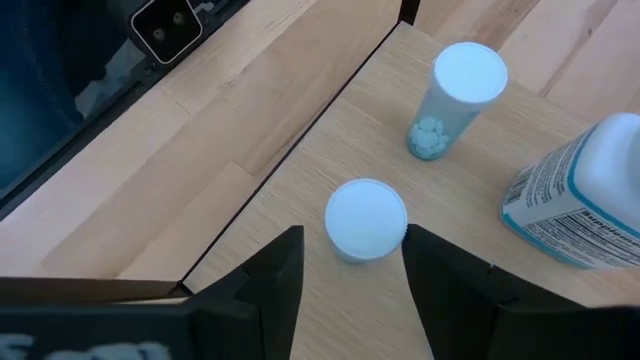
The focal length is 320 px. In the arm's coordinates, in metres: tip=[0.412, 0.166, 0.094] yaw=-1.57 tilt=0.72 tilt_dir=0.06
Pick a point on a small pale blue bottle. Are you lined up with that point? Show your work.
Small pale blue bottle: at (367, 219)
Spot straight below the gripper: (353, 237)
Error right in the image ≈ 0.004 m
Error up in the image ≈ 0.004 m
Image right, in the arm's axes = (cos(yaw), sin(yaw)) = (cos(-1.57), sin(-1.57)) = (0.001, -1.000)
Image up, in the arm's axes = (-sin(yaw), cos(yaw)) = (1.000, 0.001)
Move = error right × image right + error up × image up = 0.004 × (0.001, -1.000) + 0.004 × (1.000, 0.001) = (0.004, -0.004) m
Goal = tip + move = (0.412, 0.166) + (0.004, -0.004) = (0.416, 0.162) m
Distance to move = √(0.004² + (-0.004)²) = 0.006 m
Lined up (within 0.02 m)? 0.006 < 0.02, so yes
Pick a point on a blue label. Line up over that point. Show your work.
Blue label: at (585, 195)
Spot straight below the gripper: (353, 237)
Error right in the image ≈ 0.078 m
Error up in the image ≈ 0.013 m
Image right, in the arm's axes = (cos(yaw), sin(yaw)) = (cos(-1.57), sin(-1.57)) = (0.001, -1.000)
Image up, in the arm's axes = (-sin(yaw), cos(yaw)) = (1.000, 0.001)
Move = error right × image right + error up × image up = 0.078 × (0.001, -1.000) + 0.013 × (1.000, 0.001) = (0.013, -0.078) m
Goal = tip + move = (0.412, 0.166) + (0.013, -0.078) = (0.425, 0.088) m
Distance to move = √(0.013² + (-0.078)²) = 0.079 m
Lined up before moving (within 0.02 m)? 0.079 ≥ 0.02, so no
